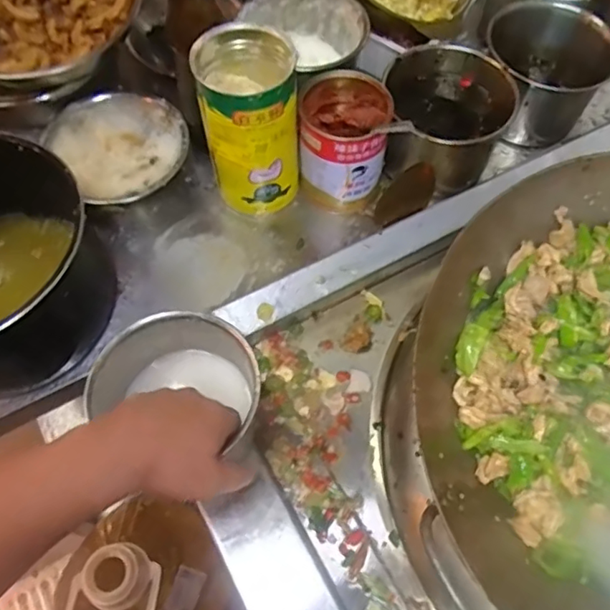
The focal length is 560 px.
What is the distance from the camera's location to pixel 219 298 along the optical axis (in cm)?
63.3

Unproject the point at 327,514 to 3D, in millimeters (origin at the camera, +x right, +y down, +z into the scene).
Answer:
(23, 207, 556)

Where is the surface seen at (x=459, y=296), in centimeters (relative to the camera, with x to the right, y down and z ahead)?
(14.5, -0.8, 52.1)

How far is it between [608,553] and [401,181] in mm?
409

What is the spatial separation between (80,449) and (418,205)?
45.0 cm

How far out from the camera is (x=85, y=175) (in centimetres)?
64.8

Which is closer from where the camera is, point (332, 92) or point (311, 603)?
point (311, 603)

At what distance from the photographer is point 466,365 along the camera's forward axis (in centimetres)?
51.3

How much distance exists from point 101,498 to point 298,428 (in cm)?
26.8

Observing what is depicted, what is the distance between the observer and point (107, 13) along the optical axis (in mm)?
659

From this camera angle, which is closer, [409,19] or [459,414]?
[459,414]

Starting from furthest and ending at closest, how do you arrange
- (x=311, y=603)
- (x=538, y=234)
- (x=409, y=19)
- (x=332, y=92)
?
(x=409, y=19) > (x=332, y=92) > (x=538, y=234) > (x=311, y=603)

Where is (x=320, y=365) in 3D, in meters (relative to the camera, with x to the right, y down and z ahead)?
(0.017, 0.068, 0.629)

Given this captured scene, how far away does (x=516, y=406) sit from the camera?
50.9 cm

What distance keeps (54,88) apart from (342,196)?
14.25 inches

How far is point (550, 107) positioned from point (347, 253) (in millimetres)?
313

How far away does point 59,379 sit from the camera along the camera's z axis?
1.949ft

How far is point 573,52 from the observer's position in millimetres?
662

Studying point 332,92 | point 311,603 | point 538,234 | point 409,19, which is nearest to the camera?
point 311,603

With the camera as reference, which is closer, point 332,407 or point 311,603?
point 311,603

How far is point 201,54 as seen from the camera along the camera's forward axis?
21.61 inches

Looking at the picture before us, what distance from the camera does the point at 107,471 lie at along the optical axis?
0.36 metres

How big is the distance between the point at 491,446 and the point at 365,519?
0.15 meters
